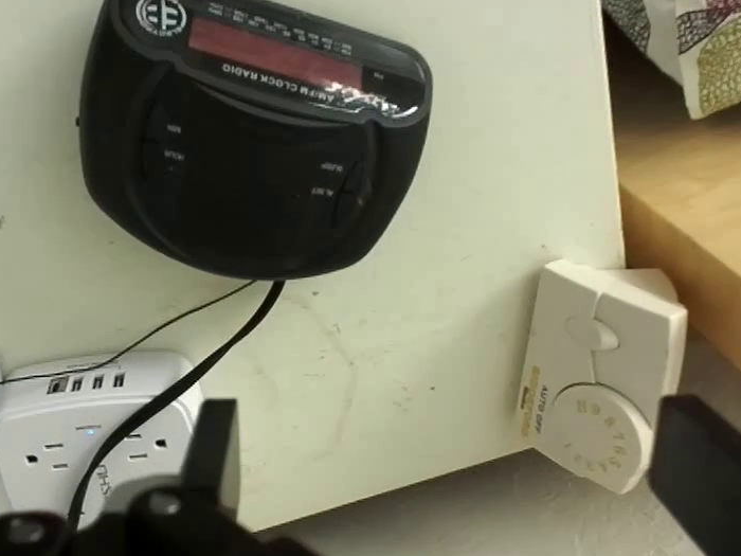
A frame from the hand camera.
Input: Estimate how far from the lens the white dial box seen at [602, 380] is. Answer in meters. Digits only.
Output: 0.378
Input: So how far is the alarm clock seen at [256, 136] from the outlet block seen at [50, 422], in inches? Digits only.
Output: 6.6
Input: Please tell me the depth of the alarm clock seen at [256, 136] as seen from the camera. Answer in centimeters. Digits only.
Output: 29.4
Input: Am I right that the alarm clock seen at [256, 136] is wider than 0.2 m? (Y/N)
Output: N
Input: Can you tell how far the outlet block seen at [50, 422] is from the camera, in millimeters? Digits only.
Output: 361
